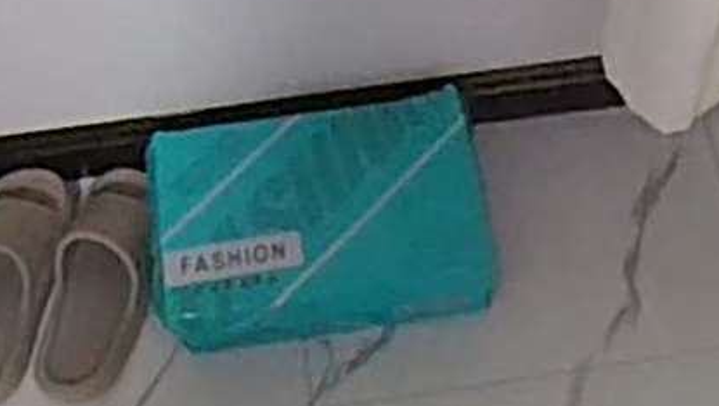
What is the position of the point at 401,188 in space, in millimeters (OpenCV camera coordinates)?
(43, -15, 1337)

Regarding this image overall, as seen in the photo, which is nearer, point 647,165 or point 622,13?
point 622,13

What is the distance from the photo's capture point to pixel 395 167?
1.338m

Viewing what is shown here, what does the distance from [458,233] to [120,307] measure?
36.9 cm

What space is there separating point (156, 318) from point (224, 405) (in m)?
0.122

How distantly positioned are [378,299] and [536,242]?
0.628ft

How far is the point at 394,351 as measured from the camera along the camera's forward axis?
1348mm

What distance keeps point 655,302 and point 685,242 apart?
0.078m

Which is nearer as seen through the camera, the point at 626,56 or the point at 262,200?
the point at 626,56

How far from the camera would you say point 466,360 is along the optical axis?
1.341 meters

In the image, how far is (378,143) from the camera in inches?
53.10

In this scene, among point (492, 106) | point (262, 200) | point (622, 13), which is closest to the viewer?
point (622, 13)

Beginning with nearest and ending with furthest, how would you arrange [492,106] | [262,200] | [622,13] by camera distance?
[622,13]
[262,200]
[492,106]

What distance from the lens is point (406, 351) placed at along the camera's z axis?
1.347 meters

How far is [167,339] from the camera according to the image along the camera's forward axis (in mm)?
1359

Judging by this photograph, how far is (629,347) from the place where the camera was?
4.424ft

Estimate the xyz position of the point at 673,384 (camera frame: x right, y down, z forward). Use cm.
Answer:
(32.7, 18.9, 132.4)

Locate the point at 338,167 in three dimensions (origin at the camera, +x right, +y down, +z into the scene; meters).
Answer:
(-0.022, -0.037, 1.338)

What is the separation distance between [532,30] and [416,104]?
16.0 cm

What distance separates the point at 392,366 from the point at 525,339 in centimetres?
14.5

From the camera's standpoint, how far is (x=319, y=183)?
1.329m

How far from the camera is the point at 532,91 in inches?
56.98

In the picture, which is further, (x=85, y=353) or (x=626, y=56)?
(x=85, y=353)
